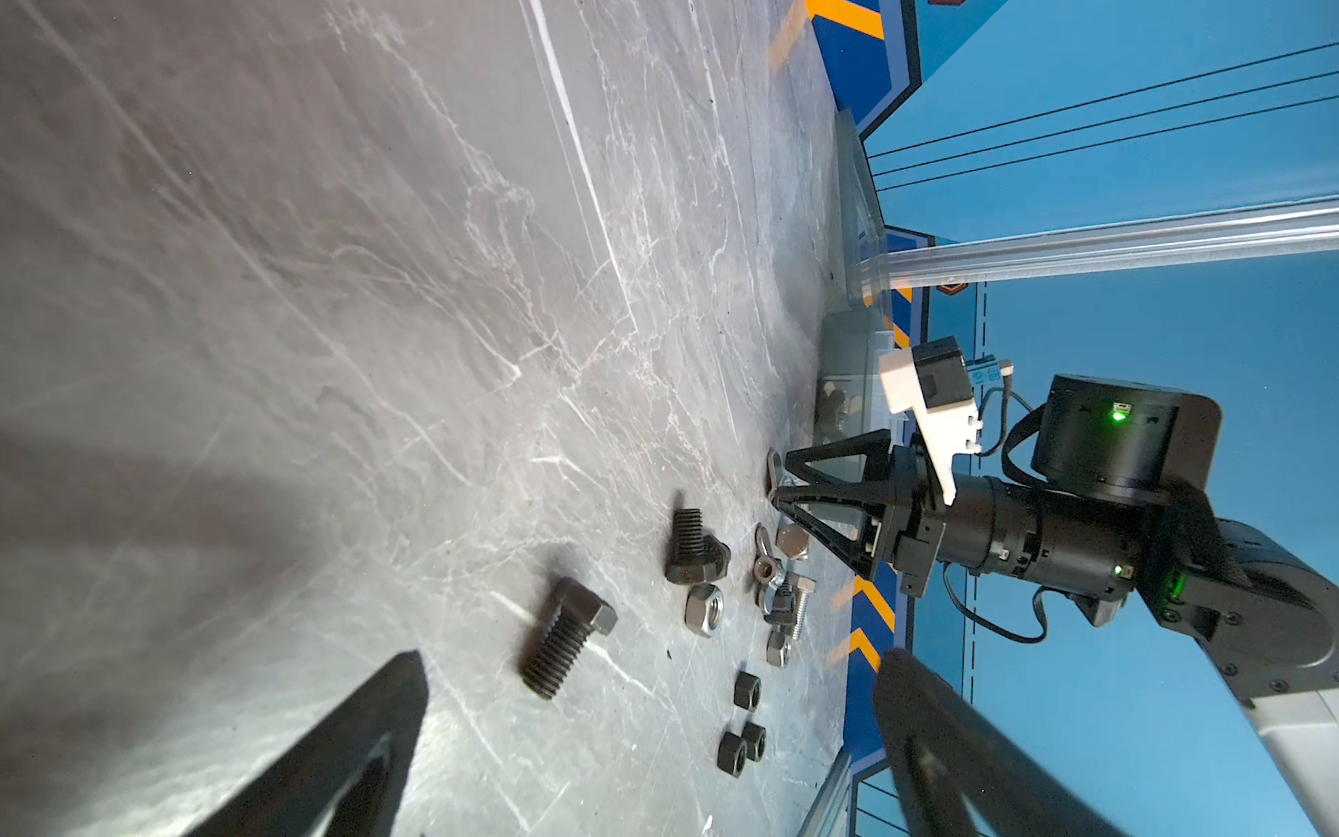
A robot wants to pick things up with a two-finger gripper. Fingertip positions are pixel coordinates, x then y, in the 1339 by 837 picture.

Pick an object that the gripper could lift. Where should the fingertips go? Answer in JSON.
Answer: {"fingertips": [[496, 743], [598, 549]]}

